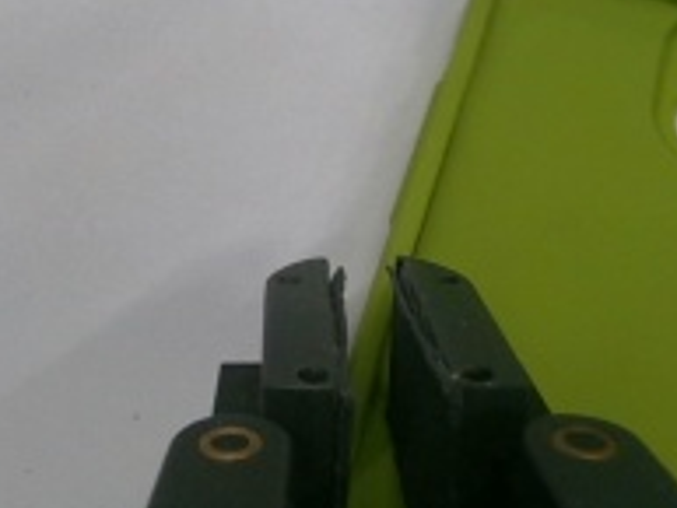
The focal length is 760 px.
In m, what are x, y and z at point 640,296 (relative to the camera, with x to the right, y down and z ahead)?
(0.043, 0.006, 0.113)

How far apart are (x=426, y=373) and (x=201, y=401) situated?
0.046m

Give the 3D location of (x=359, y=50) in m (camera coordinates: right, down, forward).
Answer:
(0.004, -0.037, 0.141)

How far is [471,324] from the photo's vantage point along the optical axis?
0.078 meters

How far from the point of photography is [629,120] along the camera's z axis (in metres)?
0.139

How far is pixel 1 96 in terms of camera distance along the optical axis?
5.11 inches

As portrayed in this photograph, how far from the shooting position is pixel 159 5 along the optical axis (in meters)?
0.141

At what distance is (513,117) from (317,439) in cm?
8.4

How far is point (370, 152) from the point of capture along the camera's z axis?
132mm

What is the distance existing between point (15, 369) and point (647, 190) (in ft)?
0.350

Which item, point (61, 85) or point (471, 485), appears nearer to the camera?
point (471, 485)

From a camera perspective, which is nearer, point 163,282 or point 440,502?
point 440,502

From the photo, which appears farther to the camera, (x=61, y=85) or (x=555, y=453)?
(x=61, y=85)

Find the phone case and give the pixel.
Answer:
(661, 296)

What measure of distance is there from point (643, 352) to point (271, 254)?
5.7 cm

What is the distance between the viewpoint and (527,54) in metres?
0.143

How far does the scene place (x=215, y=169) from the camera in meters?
0.128

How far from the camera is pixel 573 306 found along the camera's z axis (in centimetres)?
11.1
